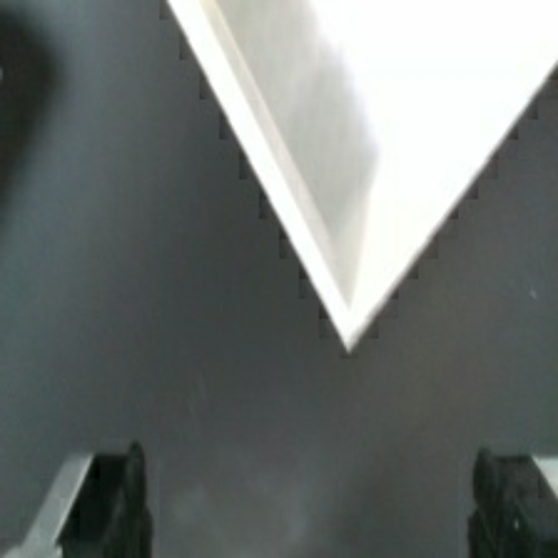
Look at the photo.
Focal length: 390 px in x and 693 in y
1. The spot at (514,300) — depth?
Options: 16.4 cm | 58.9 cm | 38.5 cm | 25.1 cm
16.4 cm
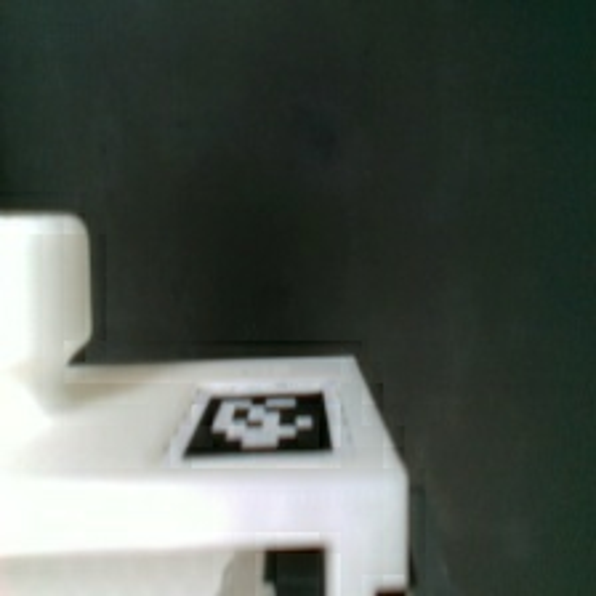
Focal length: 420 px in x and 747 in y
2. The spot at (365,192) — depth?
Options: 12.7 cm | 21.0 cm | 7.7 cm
12.7 cm
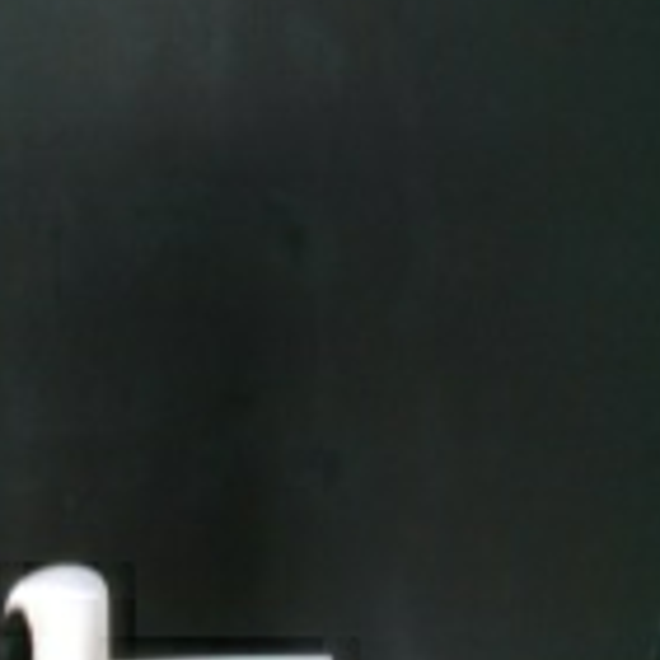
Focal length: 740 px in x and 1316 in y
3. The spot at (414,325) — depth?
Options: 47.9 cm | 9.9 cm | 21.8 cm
21.8 cm
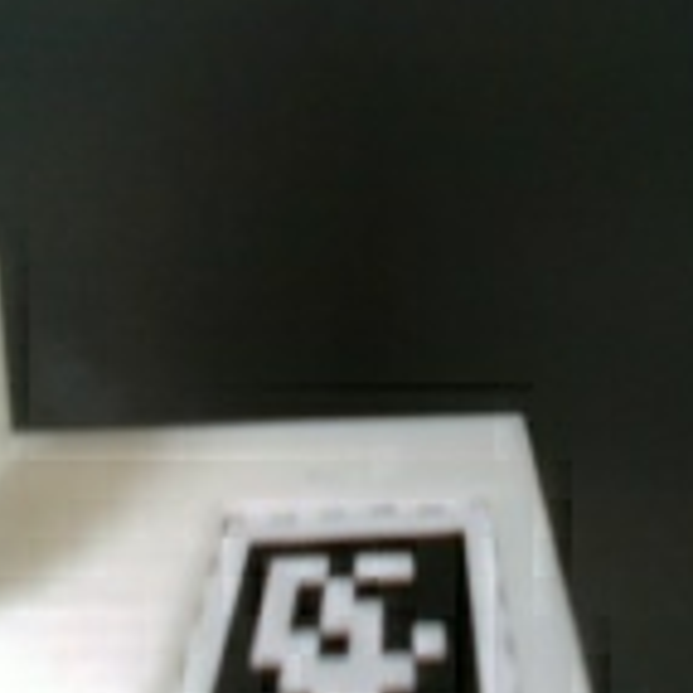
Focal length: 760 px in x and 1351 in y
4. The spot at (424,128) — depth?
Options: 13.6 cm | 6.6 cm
13.6 cm
